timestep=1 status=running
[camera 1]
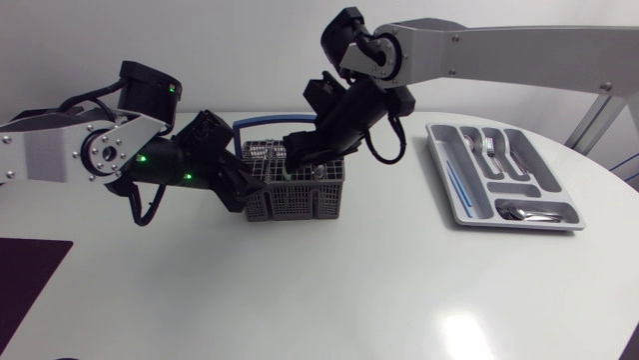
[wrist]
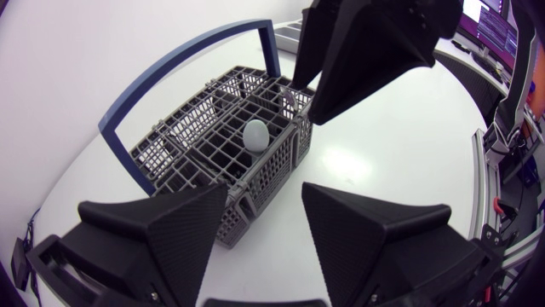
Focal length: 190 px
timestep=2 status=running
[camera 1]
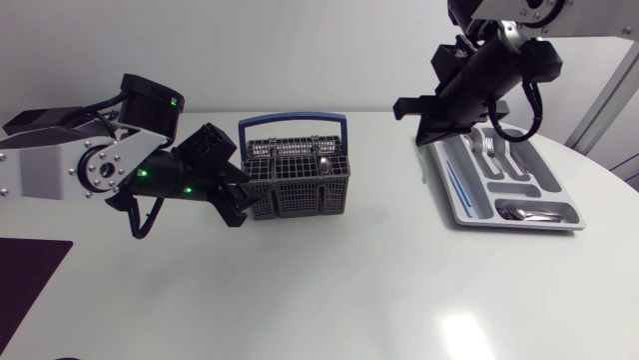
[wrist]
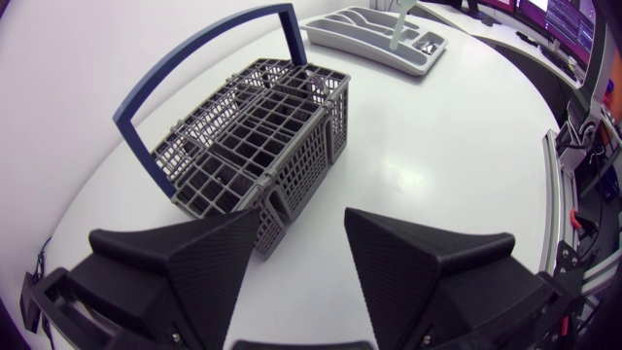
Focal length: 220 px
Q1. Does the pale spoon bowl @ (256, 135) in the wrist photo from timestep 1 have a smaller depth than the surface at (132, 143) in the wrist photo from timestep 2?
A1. no

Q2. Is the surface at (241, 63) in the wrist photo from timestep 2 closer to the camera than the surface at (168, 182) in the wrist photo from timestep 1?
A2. no

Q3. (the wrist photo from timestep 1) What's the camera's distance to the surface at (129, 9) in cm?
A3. 33.9 centimeters

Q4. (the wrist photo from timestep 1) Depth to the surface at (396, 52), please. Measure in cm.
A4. 7.5 centimeters

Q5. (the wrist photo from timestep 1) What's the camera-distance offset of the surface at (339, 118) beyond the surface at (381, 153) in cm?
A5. 6.1 centimeters

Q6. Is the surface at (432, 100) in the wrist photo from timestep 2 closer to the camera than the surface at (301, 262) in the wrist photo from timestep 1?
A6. no

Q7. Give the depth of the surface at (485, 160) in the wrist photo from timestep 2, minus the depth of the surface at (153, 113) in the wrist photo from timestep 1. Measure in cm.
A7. -16.6 centimeters

